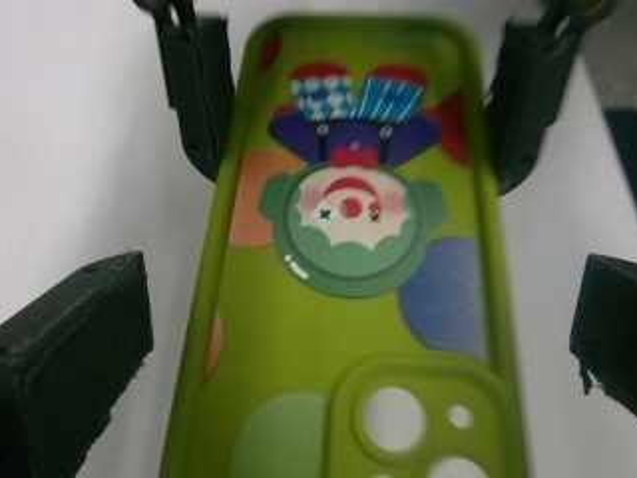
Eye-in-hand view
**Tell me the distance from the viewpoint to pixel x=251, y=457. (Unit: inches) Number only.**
3.3

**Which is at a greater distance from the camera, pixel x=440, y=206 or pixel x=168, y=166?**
pixel x=168, y=166

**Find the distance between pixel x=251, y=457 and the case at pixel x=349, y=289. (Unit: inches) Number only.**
1.5

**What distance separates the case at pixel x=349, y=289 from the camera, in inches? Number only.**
3.8

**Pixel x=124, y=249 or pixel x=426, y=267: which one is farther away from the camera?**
pixel x=124, y=249

